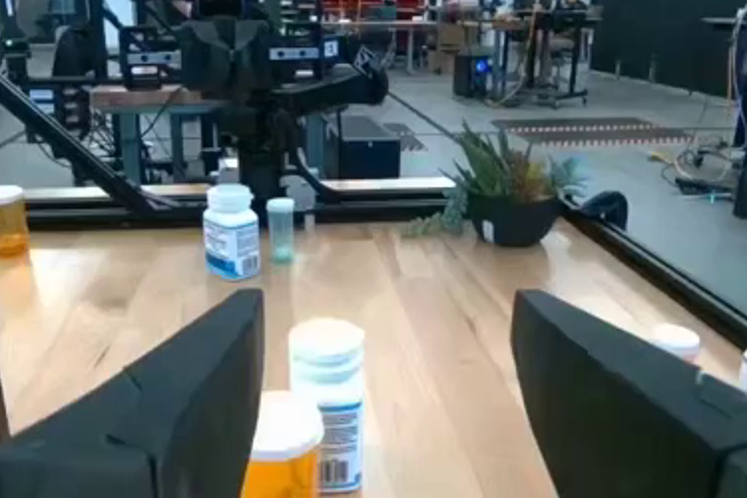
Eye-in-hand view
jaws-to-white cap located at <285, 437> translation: Left: 3.2 centimetres, down: 13.7 centimetres, forward: 13.9 centimetres.
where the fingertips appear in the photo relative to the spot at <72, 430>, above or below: Above.
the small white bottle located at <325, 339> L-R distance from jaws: Left: 1.5 centimetres.
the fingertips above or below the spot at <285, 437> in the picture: Above.
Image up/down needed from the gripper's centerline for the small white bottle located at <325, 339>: Down.
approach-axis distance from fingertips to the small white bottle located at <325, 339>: 19.9 centimetres.
